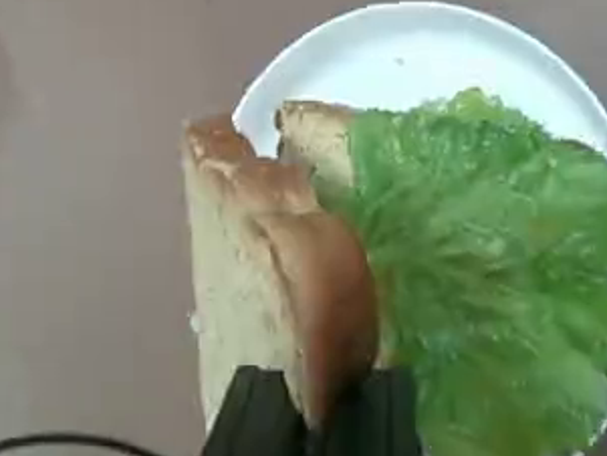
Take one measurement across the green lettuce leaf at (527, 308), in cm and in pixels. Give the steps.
Real span ≈ 12.0 cm
Opposite edges: (442, 103), (585, 445)
Apparent span = √((585 − 442)² + (445 − 103)²) = 371 px
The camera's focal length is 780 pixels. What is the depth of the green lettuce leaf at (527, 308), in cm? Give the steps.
Depth = focal length × real span ÷ apparent span = 780 × 12.0 ÷ 371 = 25.2 cm
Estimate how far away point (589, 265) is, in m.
0.23
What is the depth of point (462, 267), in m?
0.24
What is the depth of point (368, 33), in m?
0.30
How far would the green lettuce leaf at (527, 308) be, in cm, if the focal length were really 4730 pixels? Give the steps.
Depth = focal length × real span ÷ apparent span = 4730 × 12.0 ÷ 371 = 153.0 cm
